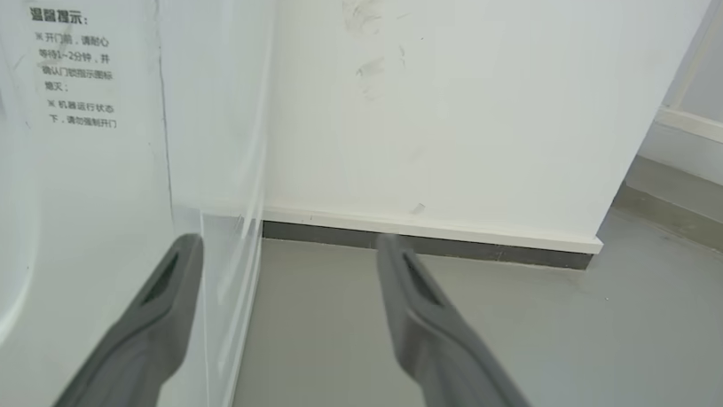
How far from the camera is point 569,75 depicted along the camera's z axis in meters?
0.83

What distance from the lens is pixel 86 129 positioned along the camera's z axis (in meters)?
0.18

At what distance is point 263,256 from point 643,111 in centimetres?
74.9

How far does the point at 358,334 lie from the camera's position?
74.0 cm

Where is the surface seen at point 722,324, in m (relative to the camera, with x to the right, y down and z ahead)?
(0.692, 0.234, 0.933)

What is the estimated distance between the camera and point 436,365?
80 mm

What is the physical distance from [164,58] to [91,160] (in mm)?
60

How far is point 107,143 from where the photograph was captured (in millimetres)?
182

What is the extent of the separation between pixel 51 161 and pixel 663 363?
3.127 feet

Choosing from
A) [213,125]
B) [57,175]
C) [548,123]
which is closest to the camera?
[57,175]

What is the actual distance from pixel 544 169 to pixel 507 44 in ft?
0.83

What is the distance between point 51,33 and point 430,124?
0.74 meters

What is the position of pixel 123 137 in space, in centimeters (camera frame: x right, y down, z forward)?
(-10.5, -3.0, 18.1)

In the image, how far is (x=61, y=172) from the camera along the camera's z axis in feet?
0.61

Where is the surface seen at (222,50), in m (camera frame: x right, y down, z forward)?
(-0.092, -0.103, 0.284)

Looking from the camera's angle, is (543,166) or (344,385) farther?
(543,166)

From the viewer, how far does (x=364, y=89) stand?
0.81m

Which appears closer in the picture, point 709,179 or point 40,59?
point 40,59

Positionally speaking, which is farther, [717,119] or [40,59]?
[717,119]

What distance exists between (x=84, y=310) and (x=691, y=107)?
1.58 metres

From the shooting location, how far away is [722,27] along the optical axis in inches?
49.49

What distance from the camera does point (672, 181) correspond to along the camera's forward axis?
1.36 m

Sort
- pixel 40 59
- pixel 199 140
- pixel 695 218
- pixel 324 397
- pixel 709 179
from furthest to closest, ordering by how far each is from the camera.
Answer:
pixel 709 179
pixel 695 218
pixel 324 397
pixel 199 140
pixel 40 59
